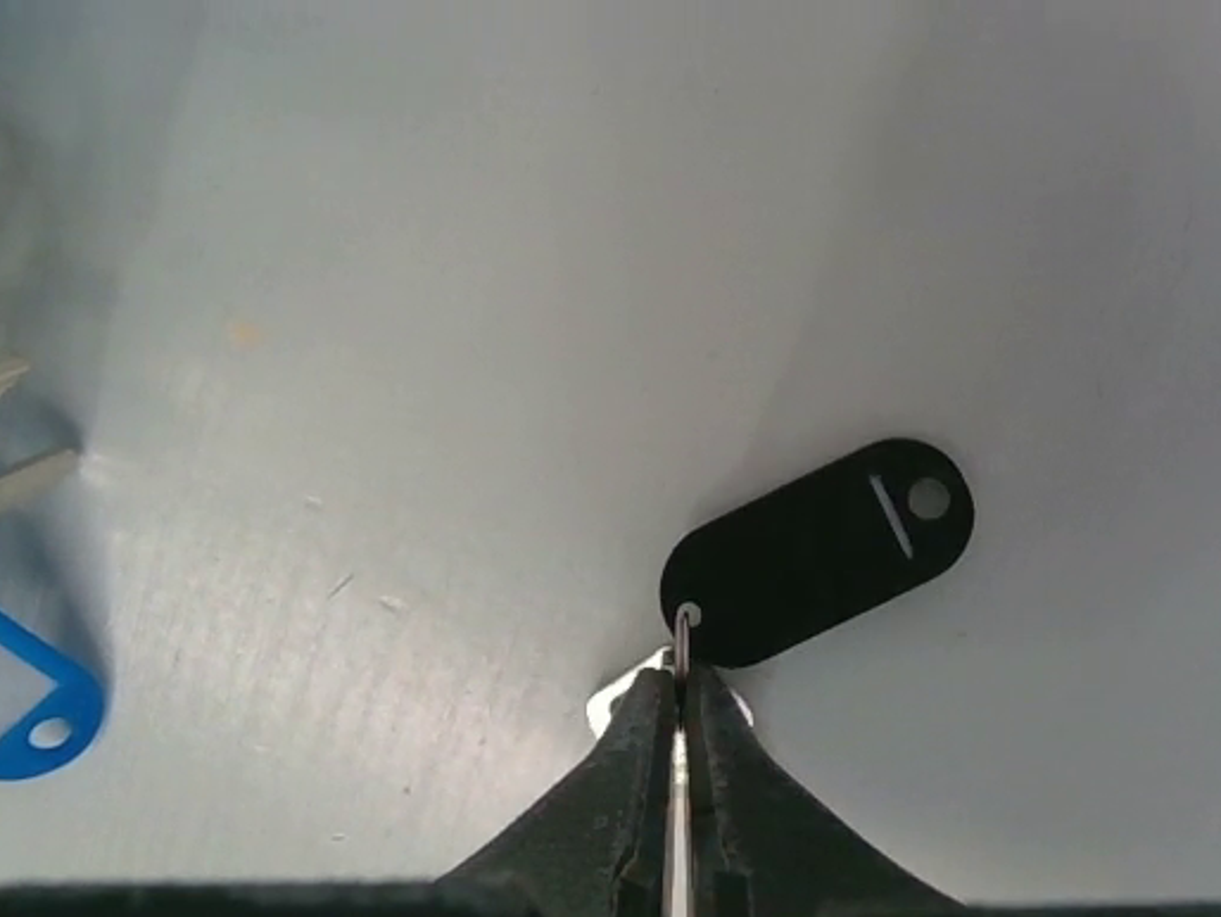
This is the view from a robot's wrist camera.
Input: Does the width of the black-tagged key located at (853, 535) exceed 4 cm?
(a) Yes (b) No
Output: b
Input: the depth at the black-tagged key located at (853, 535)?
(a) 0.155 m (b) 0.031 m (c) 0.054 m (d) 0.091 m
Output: a
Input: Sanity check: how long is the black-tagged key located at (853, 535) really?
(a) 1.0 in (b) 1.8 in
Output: b
